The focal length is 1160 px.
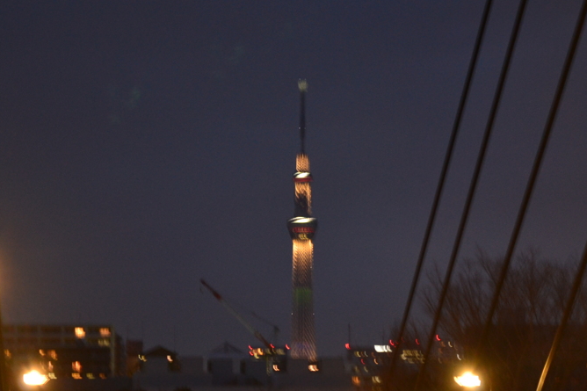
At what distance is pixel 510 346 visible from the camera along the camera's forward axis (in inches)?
1680

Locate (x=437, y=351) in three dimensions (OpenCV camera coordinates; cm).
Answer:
(587, 635, 4737)

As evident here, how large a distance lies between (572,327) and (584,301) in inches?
52.8

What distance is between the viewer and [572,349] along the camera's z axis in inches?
1669

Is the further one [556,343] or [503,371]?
[503,371]

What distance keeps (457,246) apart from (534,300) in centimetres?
2244

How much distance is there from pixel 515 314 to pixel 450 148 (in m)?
22.0

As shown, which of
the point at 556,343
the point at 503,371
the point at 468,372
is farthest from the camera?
the point at 503,371

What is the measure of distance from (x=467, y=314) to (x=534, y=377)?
4622 mm

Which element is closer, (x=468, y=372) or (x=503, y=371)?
(x=468, y=372)

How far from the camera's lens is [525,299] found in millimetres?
44803

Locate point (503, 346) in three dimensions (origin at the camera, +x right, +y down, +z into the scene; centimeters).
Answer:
(787, 565, 4338)

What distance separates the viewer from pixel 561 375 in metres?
42.2

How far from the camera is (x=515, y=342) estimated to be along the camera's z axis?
43.0 meters

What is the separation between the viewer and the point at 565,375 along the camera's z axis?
42095 millimetres

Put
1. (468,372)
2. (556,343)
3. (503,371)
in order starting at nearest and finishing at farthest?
1. (556,343)
2. (468,372)
3. (503,371)

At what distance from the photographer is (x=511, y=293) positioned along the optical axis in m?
44.9

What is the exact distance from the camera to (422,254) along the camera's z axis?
1029 inches

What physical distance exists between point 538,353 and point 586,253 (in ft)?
90.5

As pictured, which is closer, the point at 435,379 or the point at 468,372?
the point at 468,372

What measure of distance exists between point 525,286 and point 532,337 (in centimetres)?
311

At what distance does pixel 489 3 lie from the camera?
20144 millimetres

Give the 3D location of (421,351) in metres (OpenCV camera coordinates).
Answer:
(5.47, 6.65, 49.64)
